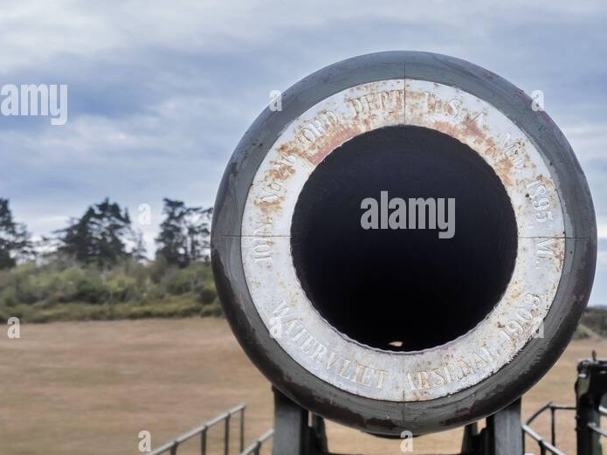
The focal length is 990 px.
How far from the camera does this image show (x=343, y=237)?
2.90 metres

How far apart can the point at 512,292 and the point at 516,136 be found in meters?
0.37

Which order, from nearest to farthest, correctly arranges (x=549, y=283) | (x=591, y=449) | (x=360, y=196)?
(x=549, y=283)
(x=360, y=196)
(x=591, y=449)

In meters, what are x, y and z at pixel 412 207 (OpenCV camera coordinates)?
(0.29, -0.05, 2.57)

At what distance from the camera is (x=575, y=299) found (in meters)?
2.33

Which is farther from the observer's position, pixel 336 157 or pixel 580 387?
pixel 580 387

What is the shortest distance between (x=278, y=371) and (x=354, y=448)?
1893 centimetres

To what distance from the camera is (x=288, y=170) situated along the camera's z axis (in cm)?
235

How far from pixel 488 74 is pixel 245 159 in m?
0.63

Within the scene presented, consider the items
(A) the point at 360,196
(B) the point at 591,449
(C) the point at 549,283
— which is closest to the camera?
(C) the point at 549,283

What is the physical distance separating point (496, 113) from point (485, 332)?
522 mm

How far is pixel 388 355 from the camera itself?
233 cm

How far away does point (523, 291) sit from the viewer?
2310mm

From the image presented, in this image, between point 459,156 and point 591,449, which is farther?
point 591,449

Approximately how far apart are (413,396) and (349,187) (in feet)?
2.25

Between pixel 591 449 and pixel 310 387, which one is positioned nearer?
pixel 310 387

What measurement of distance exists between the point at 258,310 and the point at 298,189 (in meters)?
0.30

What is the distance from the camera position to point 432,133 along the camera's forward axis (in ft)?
7.64

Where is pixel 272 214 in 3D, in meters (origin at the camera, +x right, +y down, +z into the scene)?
(-0.07, -0.03, 2.35)

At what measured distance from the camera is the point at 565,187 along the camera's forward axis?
233cm

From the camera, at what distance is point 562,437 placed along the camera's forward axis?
29243 mm

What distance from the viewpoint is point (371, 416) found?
2330 mm

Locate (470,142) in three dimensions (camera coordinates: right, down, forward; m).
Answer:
(0.39, -0.20, 2.32)
